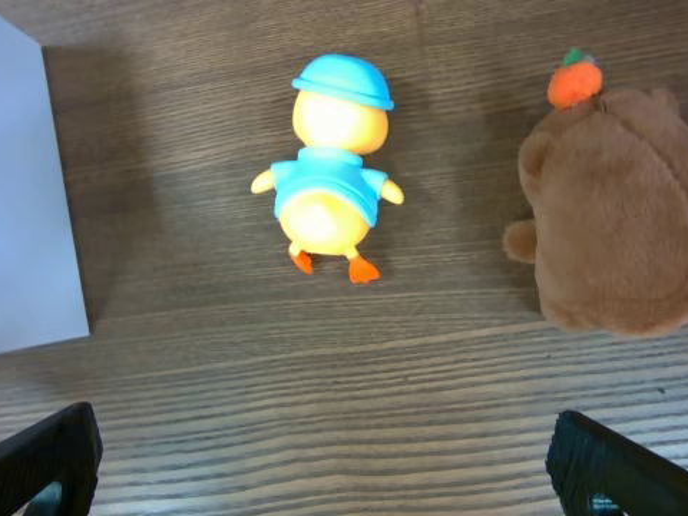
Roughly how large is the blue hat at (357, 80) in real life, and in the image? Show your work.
Actual size ≈ 4.2 cm
Edge pixels: (306, 68), (387, 87)
Apparent size = sqrt((387 - 306)^2 + (87 - 68)^2) = 83 px
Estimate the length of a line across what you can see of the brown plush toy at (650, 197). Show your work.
Actual size ≈ 9.2 cm
Edge pixels: (593, 328), (683, 122)
Apparent size = sqrt((683 - 593)^2 + (328 - 122)^2) = 225 px
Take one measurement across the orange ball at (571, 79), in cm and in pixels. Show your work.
Actual size ≈ 1.7 cm
Edge pixels: (566, 67), (581, 101)
Apparent size = sqrt((581 - 566)^2 + (101 - 67)^2) = 37 px
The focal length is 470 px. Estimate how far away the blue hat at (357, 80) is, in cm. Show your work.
Distance = focal length * actual size / apparent size = 470 * 4.2 / 83 = 23.8 cm
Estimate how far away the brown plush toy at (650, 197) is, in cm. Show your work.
Distance = focal length * actual size / apparent size = 470 * 9.2 / 225 = 19.2 cm
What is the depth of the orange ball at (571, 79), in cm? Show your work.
Distance = focal length * actual size / apparent size = 470 * 1.7 / 37 = 21.6 cm
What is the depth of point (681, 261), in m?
0.17
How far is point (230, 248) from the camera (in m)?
0.28
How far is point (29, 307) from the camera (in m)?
0.24
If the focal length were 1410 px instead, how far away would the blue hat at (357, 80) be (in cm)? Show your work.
Distance = focal length * actual size / apparent size = 1410 * 4.2 / 83 = 71.3 cm
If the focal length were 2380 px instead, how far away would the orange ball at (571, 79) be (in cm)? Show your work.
Distance = focal length * actual size / apparent size = 2380 * 1.7 / 37 = 109.4 cm
